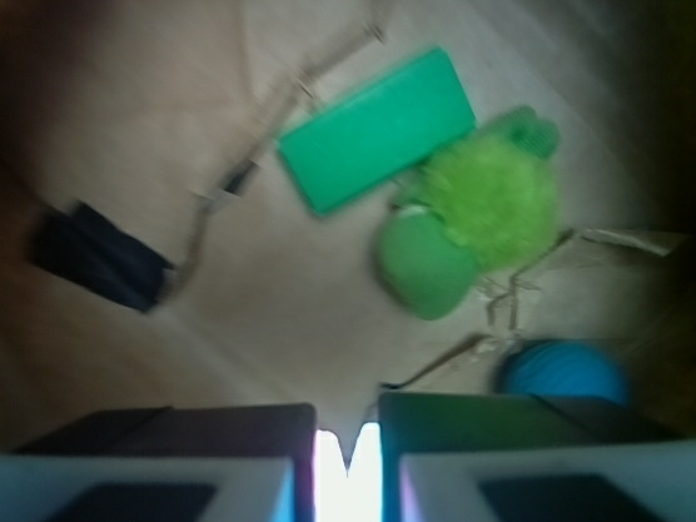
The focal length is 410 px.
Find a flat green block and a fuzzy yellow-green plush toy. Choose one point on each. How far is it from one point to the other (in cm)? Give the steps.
Flat green block: pixel (376, 129), depth ≈ 13.2 cm
Fuzzy yellow-green plush toy: pixel (492, 200), depth ≈ 11.7 cm
Gap across the image ≈ 4.1 cm
Depth gap = 13.2 - 11.7 = 1.5 cm
Distance = √(gap across the image² + depth gap²) = √(4.1² + 1.5²) = 4.4 cm
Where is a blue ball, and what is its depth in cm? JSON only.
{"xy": [563, 371], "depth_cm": 14.4}
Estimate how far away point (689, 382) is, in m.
0.139
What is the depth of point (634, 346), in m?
0.153
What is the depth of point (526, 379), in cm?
14.8
